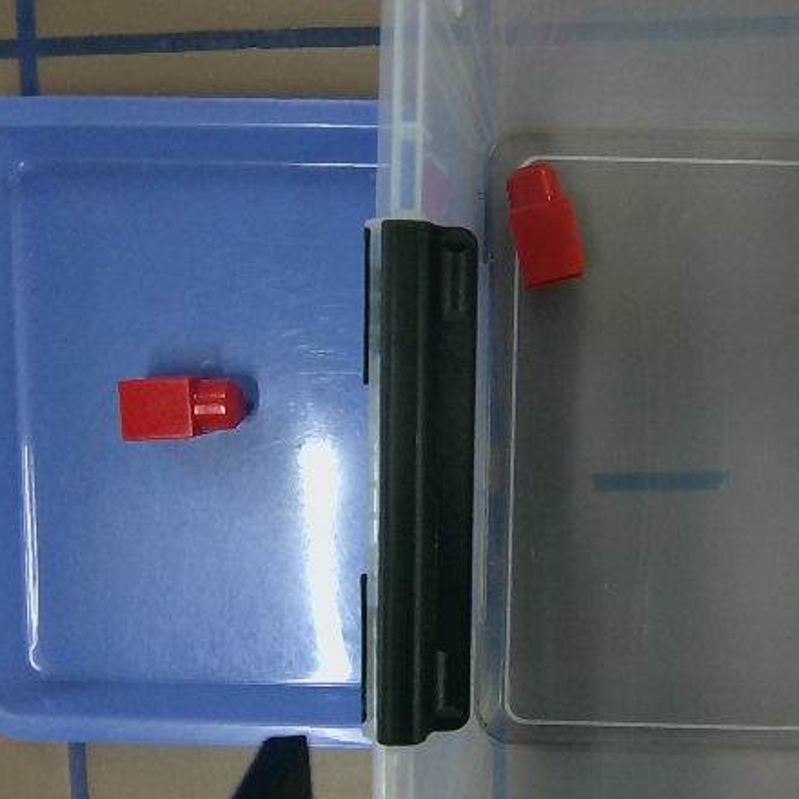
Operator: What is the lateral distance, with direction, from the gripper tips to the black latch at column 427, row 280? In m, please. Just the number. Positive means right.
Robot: -0.039
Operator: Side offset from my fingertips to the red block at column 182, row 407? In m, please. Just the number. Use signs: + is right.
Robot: -0.178
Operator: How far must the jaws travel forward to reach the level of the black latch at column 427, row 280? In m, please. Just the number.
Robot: 0.132
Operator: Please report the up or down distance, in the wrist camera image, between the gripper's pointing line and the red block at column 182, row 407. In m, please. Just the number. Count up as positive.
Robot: +0.045
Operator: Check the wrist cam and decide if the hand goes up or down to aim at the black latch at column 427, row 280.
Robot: up
